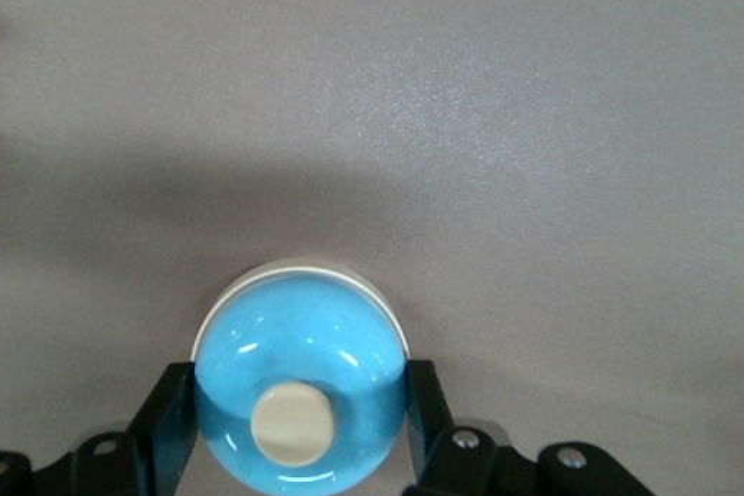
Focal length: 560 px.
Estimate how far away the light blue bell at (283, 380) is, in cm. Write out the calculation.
Physical size ≈ 5.2 cm
Opposite edges: (196, 380), (403, 380)
Size in the image = 403 - 196 = 207 px
Depth = focal length · physical size / size in the image = 560 · 5.2 / 207 = 14.1 cm
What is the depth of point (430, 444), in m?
0.119
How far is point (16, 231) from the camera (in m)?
0.164
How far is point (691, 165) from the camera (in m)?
0.170
